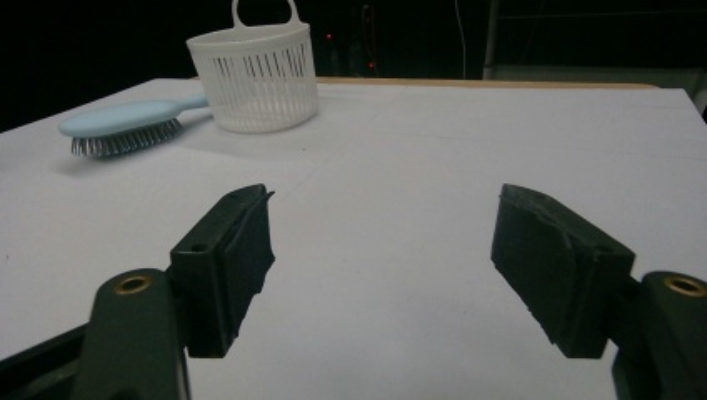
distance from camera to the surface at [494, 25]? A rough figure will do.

149 centimeters

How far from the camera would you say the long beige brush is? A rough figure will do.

I can't spot any long beige brush.

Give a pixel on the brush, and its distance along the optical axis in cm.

[125, 125], 36 centimeters

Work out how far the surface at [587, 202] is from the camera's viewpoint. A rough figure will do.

23 centimeters

